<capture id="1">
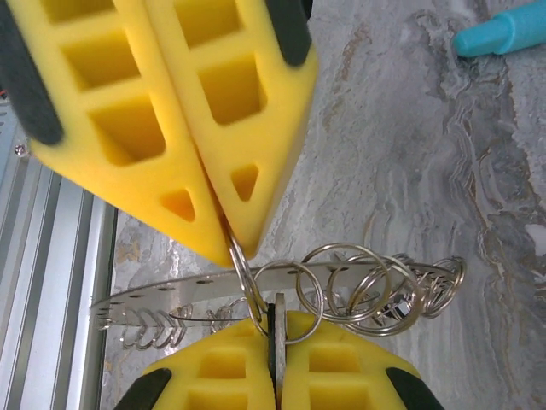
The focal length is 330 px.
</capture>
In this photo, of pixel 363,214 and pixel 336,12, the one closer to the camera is pixel 363,214.
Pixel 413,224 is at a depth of 228mm.
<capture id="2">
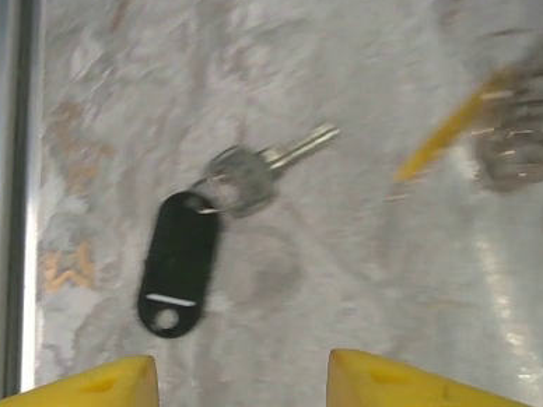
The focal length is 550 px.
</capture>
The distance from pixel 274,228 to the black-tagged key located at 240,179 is 21mm.
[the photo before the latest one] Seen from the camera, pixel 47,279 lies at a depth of 235mm.
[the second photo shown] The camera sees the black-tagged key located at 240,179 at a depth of 193mm.
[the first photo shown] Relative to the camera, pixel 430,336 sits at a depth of 199mm.
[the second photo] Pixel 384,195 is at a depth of 200mm.
